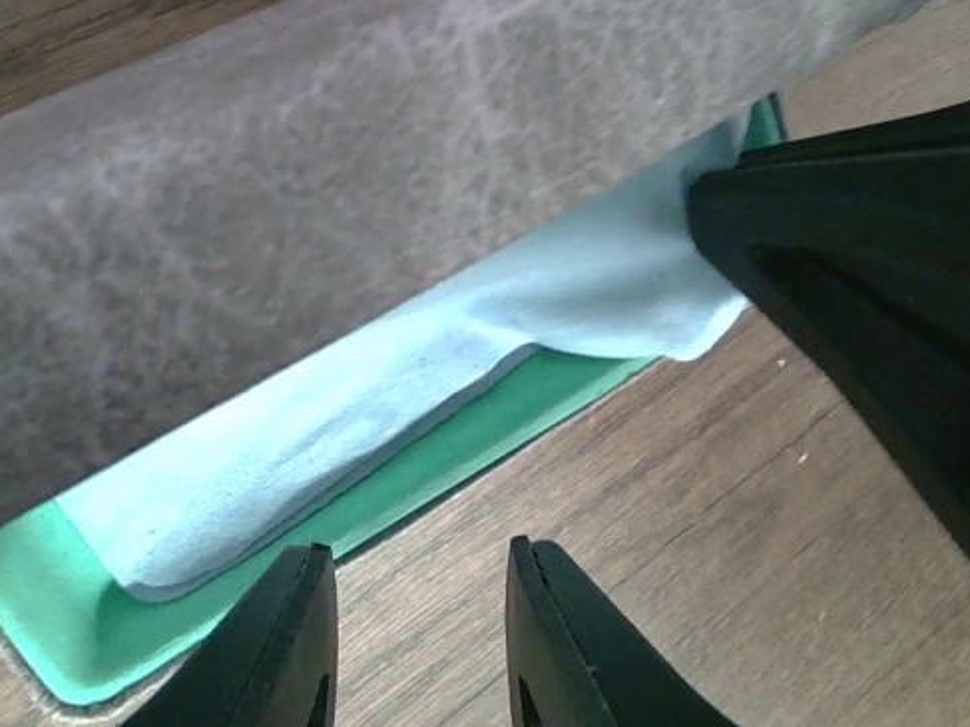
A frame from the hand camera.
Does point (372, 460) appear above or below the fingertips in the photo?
Above

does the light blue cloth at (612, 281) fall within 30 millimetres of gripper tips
No

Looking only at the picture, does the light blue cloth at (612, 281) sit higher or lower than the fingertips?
Higher

